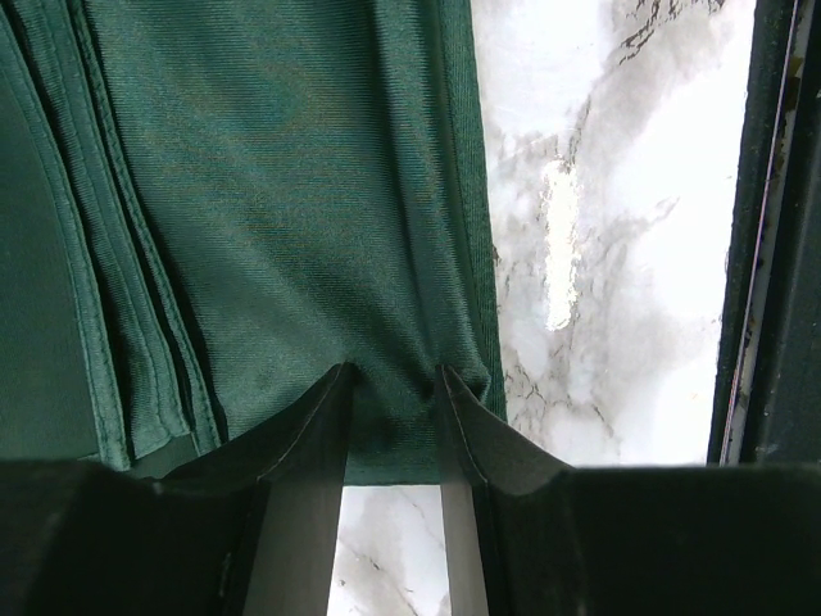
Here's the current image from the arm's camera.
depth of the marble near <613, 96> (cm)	12.9
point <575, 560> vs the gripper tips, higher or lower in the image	lower
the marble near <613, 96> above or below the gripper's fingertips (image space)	above
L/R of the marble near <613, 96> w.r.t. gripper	right
